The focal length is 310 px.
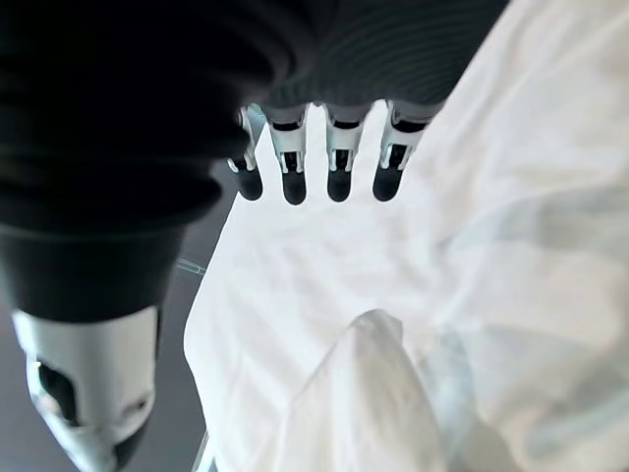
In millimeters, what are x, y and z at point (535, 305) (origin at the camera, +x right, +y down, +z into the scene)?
(131, 30, 173)

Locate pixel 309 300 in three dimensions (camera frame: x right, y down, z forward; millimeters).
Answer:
(10, 52, 327)

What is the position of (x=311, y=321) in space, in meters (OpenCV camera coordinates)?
(0.012, 0.071, 0.315)

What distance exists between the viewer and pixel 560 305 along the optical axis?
0.164 meters

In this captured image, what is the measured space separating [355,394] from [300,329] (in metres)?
0.143

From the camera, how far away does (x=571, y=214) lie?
0.568 ft

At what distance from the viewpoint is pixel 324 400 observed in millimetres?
216

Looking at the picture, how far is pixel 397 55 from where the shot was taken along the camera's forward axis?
73 millimetres

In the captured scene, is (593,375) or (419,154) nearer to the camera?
(593,375)

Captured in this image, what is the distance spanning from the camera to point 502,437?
16.8cm

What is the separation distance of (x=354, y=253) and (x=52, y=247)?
262 mm

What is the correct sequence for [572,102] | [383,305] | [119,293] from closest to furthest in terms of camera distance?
[119,293] < [572,102] < [383,305]

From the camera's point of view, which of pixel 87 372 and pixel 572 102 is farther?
pixel 572 102

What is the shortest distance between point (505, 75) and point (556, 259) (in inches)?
5.61

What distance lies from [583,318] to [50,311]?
8.40 inches

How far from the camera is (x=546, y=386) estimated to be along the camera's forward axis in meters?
0.159

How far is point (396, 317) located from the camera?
24.0cm

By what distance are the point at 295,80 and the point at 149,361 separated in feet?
0.260

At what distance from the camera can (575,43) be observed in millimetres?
192

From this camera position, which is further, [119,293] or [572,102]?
[572,102]

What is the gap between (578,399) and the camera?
0.488 ft

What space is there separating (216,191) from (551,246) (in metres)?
0.194

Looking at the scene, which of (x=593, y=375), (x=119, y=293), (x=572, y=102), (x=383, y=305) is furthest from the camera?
(x=383, y=305)
